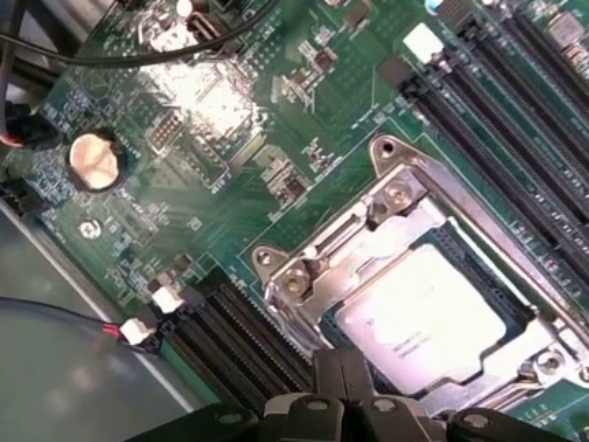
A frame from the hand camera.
distance from the green motherboard at <272, 117> to the cpu at <421, 312>: 7.8 cm
sensor-to-surface at <331, 133> distance: 16.9 cm
nearer of the surface at <335, 411> and the green motherboard at <272, 117>: the surface at <335, 411>
3D distance between the surface at <468, 271> and the surface at <157, 129>: 11.3 cm
the surface at <157, 129> depth from viewpoint: 18.5 cm
the cpu at <421, 312> observed depth: 16.8 cm
camera proximity the surface at <118, 361> vs the surface at <487, 312>: the surface at <487, 312>
camera-to-surface at <238, 231> distance: 18.8 cm
